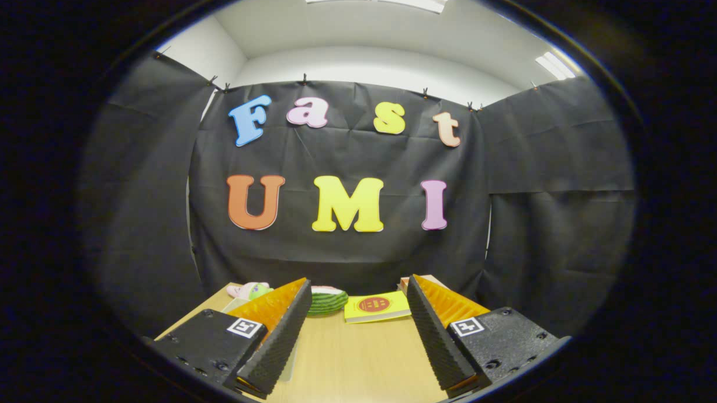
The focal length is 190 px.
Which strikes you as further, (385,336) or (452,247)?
(452,247)

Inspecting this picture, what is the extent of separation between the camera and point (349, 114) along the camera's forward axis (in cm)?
99.1

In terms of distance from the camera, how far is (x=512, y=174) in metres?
0.867

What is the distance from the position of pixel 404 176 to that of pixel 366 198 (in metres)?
0.254

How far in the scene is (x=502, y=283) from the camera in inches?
31.52

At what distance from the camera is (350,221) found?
92.9 centimetres

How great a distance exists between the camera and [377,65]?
1.079m

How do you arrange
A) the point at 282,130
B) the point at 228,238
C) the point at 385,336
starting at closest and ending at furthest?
the point at 385,336
the point at 228,238
the point at 282,130

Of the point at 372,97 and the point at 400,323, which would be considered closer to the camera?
the point at 400,323

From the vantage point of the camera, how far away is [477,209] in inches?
40.53

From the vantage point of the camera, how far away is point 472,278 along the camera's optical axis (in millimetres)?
993

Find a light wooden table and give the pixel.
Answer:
(353, 355)

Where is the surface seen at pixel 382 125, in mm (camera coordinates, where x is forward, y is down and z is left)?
(1011, -511, -139)

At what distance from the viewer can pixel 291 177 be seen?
0.899 meters

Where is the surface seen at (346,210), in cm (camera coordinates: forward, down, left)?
(93.3, 5.1, 5.8)

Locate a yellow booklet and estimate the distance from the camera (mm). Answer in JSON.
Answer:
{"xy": [376, 306], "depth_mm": 660}

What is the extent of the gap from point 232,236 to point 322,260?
503 mm

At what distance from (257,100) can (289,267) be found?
115.2 cm

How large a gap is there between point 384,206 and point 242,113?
1077 millimetres
